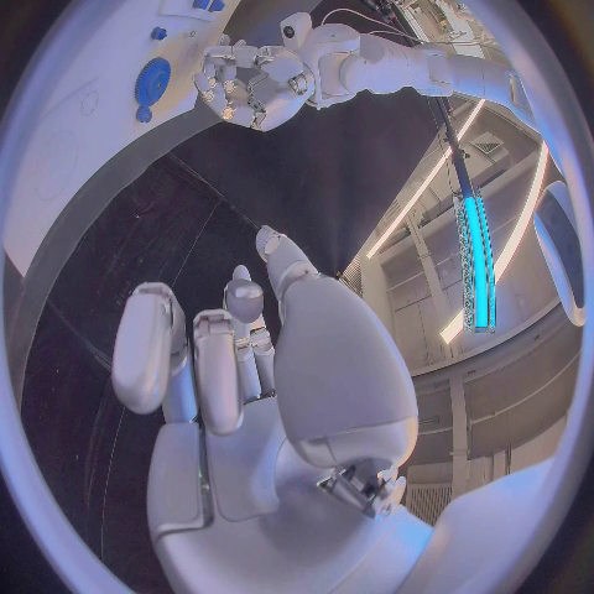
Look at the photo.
Checking: how far is the surface at [285, 191] from my camera right now?
Options: 30.3 cm | 51.2 cm | 86.4 cm
Answer: 86.4 cm
Quick one: depth of the surface at [267, 137]?
Options: 65.5 cm | 102.3 cm
Answer: 65.5 cm
Compute the depth of the surface at [187, 175] in camera coordinates.
Options: 67.2 cm | 46.9 cm
Answer: 67.2 cm
